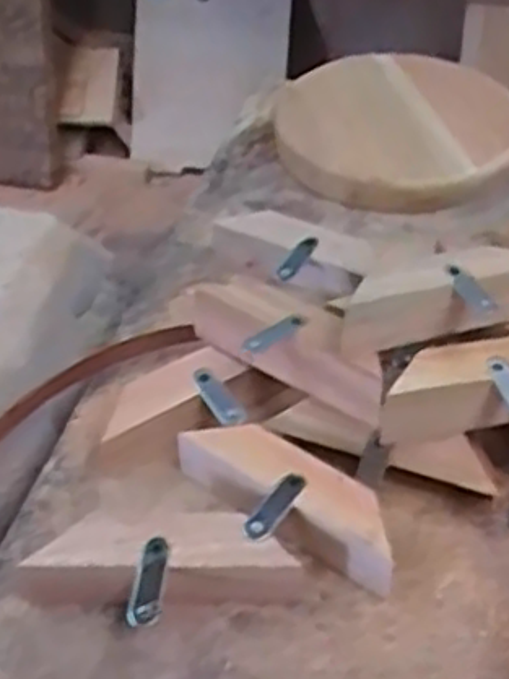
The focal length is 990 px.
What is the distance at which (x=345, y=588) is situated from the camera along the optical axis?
615 millimetres

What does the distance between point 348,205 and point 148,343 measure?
0.243 metres

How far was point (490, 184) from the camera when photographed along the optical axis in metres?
0.861

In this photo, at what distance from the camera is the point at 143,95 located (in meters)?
2.165

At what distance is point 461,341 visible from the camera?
0.635 metres

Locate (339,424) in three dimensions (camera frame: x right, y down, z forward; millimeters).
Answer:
(55, 54, 642)

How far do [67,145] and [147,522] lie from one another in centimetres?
167.7

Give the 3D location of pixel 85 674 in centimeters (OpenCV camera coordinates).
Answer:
(-9.4, 18.7, 58.6)

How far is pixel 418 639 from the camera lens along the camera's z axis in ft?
1.933

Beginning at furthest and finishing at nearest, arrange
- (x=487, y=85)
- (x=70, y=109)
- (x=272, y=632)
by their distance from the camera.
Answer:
1. (x=70, y=109)
2. (x=487, y=85)
3. (x=272, y=632)

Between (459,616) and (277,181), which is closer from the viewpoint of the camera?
(459,616)

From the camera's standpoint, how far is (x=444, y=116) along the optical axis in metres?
1.022

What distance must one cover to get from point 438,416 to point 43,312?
1.132 feet

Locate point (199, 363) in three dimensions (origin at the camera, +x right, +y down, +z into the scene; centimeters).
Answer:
(-3.8, 1.6, 69.1)

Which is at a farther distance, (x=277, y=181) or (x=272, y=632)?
(x=277, y=181)

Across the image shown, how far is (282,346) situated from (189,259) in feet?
0.705

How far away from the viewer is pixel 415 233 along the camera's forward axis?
833mm

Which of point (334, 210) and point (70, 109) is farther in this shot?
point (70, 109)

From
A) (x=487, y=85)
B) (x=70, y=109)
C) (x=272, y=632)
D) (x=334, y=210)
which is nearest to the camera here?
(x=272, y=632)

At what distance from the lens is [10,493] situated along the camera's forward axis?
0.779 metres

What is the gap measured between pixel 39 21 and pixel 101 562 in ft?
5.527

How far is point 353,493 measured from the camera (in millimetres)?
619

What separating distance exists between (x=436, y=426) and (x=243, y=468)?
5.20 inches
